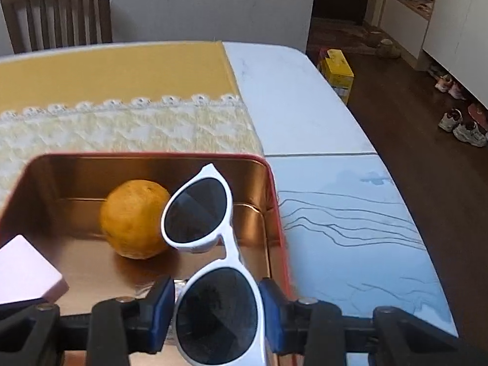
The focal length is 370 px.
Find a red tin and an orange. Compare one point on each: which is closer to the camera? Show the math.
Red tin: at (254, 235), depth ≈ 28.1 cm
Orange: at (136, 219), depth ≈ 22.6 cm
Depths: 22.6 < 28.1
Closer: orange
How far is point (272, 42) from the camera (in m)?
1.243
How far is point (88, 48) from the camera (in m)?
0.524
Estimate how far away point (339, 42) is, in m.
2.368
